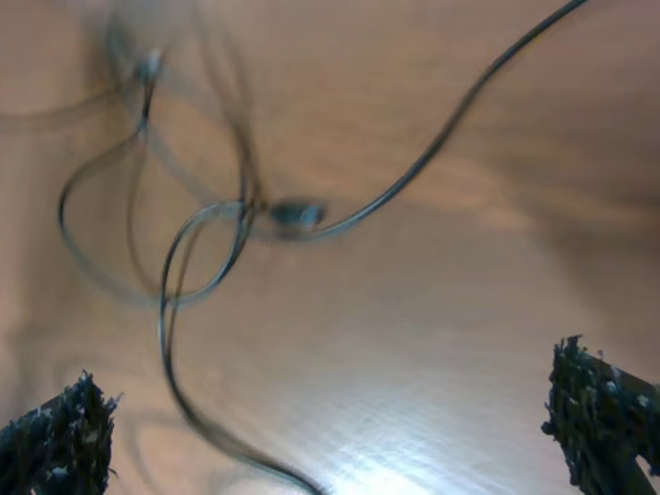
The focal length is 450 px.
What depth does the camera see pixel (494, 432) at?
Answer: Relative to the camera, pixel (494, 432) sits at a depth of 23.2 centimetres.
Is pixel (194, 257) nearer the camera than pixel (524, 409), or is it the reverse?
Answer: Of pixel (194, 257) and pixel (524, 409), the camera is closer to pixel (524, 409).
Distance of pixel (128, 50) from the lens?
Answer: The estimated depth of pixel (128, 50) from the camera is 47.2 centimetres.
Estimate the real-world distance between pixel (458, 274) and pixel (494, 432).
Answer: The estimated distance from pixel (494, 432) to pixel (458, 274) is 8.5 centimetres.
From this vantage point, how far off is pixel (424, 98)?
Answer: The distance between the lens and pixel (424, 98) is 29.5 centimetres.
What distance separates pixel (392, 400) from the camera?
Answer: The image puts pixel (392, 400) at a depth of 25.9 centimetres.
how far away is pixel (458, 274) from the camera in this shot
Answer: Looking through the camera, pixel (458, 274) is about 25.9 centimetres away.
